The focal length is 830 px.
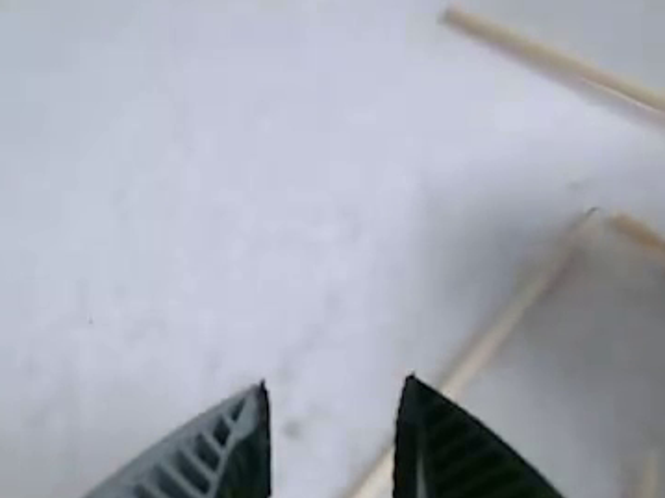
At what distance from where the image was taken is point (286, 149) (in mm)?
274

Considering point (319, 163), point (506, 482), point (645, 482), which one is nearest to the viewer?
point (506, 482)

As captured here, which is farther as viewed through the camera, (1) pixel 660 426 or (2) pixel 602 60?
(2) pixel 602 60

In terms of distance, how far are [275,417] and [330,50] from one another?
0.14m

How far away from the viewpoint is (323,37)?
0.30m

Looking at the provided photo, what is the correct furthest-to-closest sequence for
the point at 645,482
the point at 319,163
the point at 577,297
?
the point at 319,163 → the point at 577,297 → the point at 645,482

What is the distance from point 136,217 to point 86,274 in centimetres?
2.4

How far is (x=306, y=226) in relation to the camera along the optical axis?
254 mm

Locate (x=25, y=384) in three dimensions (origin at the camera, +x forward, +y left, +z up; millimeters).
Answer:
(233, 86, -38)

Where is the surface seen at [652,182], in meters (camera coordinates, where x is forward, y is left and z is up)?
(0.251, -0.095, 0.020)

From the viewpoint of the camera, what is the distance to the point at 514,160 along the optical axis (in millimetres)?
262

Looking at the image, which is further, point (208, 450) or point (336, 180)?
point (336, 180)

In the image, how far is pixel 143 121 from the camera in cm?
28.7

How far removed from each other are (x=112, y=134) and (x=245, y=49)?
58 millimetres

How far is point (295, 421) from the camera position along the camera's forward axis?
21.9 centimetres

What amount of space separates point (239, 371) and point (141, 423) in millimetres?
29

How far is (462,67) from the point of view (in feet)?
0.94

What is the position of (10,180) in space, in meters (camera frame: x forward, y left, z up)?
(0.277, 0.107, 0.023)

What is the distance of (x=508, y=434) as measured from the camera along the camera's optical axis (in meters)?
0.21

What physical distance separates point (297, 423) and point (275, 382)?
0.045ft

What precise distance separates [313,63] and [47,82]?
0.10 metres

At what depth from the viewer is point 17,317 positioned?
0.807 ft
